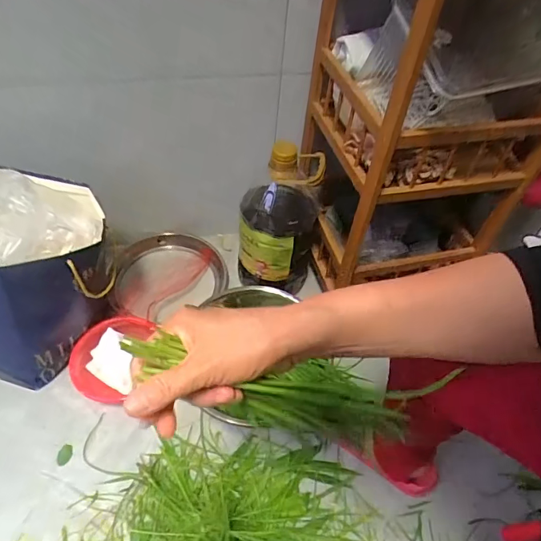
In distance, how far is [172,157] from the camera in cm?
108.7

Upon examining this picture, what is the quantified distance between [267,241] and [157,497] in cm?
47.5

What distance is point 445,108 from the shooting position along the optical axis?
22.84 inches

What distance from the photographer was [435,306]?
31.0 centimetres

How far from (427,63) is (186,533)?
0.722 metres

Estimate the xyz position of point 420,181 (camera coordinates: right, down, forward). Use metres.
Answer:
(0.238, -0.142, 0.673)

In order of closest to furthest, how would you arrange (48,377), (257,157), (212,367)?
(212,367) → (48,377) → (257,157)

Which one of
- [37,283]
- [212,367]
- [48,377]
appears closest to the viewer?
[212,367]

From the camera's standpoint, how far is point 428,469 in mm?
707

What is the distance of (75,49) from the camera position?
0.707m

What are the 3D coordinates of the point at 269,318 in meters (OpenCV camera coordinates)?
(-0.001, 0.033, 0.292)

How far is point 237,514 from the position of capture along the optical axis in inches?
25.90

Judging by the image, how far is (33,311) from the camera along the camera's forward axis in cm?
67.8

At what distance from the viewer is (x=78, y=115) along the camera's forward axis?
88.3cm

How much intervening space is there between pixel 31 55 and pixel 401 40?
1.959 feet

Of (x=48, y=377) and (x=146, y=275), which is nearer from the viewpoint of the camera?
(x=48, y=377)

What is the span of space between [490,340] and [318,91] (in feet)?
2.049

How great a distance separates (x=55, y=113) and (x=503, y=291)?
0.885 metres

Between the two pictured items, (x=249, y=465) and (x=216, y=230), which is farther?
(x=216, y=230)

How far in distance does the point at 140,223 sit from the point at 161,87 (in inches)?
24.43

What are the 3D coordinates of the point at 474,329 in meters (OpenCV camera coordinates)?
(0.151, 0.044, 0.314)

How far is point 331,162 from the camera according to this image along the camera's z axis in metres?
0.882

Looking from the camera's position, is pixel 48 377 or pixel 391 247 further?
pixel 391 247
